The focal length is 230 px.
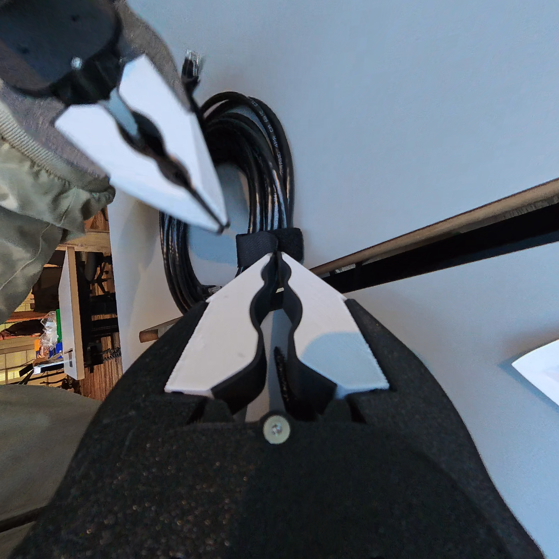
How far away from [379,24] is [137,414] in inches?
7.59

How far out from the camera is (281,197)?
0.505ft

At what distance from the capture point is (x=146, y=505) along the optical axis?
41 mm

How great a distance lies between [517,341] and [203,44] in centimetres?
34.7

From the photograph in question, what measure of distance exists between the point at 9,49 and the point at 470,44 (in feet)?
0.727

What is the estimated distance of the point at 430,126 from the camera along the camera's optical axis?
0.105 metres

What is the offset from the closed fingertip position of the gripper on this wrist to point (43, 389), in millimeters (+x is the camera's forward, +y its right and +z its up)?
(151, -305, -157)

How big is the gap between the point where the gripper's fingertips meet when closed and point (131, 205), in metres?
0.422

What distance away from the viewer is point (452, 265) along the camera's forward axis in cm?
10.7

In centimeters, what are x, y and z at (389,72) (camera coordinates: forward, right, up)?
(11.6, 5.4, 10.2)

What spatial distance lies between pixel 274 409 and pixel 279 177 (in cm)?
17.0

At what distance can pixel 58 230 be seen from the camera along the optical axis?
0.292m

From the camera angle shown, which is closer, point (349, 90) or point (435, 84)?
point (435, 84)

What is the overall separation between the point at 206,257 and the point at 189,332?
182mm

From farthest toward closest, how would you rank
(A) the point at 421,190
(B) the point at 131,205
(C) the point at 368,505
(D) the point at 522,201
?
1. (B) the point at 131,205
2. (A) the point at 421,190
3. (D) the point at 522,201
4. (C) the point at 368,505

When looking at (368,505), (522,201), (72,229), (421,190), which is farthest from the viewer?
(72,229)

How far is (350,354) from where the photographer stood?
7.3cm

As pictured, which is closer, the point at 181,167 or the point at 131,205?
the point at 181,167

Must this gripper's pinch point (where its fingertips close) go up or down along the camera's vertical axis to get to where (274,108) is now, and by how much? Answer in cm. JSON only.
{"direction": "up", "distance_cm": 11.0}

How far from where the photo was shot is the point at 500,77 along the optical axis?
0.089 meters

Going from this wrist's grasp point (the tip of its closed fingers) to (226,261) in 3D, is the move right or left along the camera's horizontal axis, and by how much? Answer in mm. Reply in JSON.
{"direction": "left", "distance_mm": 50}

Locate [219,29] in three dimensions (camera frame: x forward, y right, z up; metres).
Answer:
(0.217, -0.055, 0.232)

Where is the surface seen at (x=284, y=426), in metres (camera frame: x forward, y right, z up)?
(0.052, 0.001, -0.033)

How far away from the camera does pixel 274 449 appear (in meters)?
0.048

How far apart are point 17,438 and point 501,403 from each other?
16.21 inches

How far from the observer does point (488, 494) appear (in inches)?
1.78
